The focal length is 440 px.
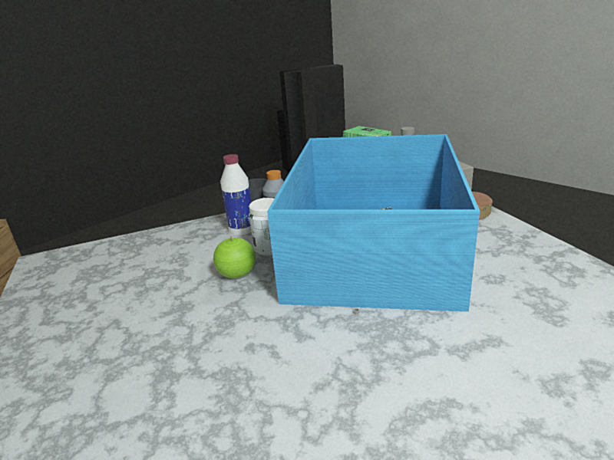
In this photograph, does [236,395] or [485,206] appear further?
[485,206]

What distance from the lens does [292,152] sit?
2.693 meters

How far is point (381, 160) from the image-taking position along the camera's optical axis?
3.276ft

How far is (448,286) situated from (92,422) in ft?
1.688

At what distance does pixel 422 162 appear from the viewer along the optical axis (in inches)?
38.80

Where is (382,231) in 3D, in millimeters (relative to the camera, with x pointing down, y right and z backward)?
(2, 110, -641)

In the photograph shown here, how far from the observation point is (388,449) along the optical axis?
480mm

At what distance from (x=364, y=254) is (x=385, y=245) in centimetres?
3.5

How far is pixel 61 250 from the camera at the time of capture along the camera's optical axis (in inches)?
38.37

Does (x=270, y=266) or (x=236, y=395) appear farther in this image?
(x=270, y=266)

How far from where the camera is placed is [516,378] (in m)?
0.555

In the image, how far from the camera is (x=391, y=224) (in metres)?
0.634

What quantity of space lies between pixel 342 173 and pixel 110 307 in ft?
1.851

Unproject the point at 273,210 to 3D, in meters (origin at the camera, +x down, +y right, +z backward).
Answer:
(-0.029, -0.050, -0.658)

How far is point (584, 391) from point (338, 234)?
36.3cm

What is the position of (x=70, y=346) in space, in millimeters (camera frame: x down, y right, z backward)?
(178, -363, -678)

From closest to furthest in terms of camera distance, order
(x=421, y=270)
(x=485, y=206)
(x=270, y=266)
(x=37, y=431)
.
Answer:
(x=37, y=431) → (x=421, y=270) → (x=270, y=266) → (x=485, y=206)

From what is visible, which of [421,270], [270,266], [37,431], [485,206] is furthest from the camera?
[485,206]

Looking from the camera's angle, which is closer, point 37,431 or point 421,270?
point 37,431

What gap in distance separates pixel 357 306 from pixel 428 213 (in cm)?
19.4

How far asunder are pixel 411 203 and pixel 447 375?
0.531m

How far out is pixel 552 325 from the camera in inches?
25.08

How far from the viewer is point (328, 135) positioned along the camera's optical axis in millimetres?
2732
